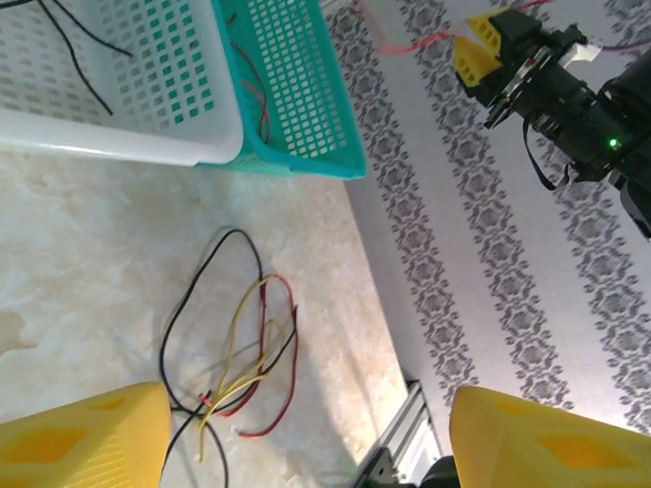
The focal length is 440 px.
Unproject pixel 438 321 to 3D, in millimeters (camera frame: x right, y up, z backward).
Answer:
(202, -138, -791)

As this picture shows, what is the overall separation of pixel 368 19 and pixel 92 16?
0.560 m

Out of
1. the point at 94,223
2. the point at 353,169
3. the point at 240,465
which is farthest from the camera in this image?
the point at 353,169

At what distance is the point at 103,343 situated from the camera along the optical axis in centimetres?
30.0

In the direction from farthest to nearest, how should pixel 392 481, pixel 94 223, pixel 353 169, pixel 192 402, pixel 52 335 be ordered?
pixel 392 481 → pixel 353 169 → pixel 192 402 → pixel 94 223 → pixel 52 335

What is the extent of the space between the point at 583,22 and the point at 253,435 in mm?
719

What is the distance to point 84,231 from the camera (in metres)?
0.312

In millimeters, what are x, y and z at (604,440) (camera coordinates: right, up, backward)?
(45, -31, -70)

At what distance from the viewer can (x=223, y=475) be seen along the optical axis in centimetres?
36.1

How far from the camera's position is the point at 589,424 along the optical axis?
0.075 metres

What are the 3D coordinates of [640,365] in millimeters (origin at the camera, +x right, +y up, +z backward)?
(472, -182, -667)

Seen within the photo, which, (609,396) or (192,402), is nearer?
(192,402)

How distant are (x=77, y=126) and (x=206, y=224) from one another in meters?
0.223

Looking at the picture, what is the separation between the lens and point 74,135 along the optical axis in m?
0.208

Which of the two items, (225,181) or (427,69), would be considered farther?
(427,69)

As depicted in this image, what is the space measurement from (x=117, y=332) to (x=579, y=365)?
69.0 centimetres

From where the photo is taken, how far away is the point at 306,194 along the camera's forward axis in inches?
25.08

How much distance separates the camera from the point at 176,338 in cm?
35.8

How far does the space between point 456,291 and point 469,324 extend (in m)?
0.062

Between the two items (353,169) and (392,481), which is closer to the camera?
(353,169)

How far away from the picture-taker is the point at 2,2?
11.65 inches

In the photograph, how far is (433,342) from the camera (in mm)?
798

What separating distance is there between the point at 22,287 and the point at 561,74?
0.485 meters
